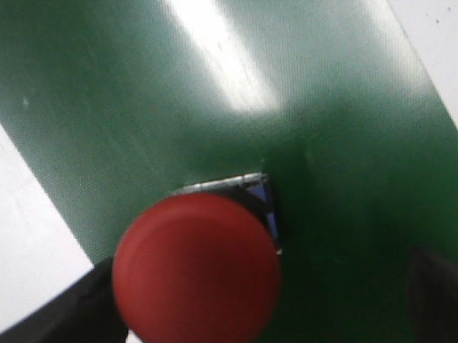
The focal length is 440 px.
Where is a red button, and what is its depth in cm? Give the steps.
Position in the image: (196, 279)
Opposite edges: (136, 219), (257, 334)
Span in pixels = sqrt((257 - 136)^2 + (334 - 219)^2) = 167 px
Physical span: about 3.3 cm
Depth = focal length * physical span / span in pixels = 440 * 3.3 / 167 = 8.7 cm
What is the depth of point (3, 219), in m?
0.25
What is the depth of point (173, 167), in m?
0.17
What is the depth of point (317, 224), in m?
0.17
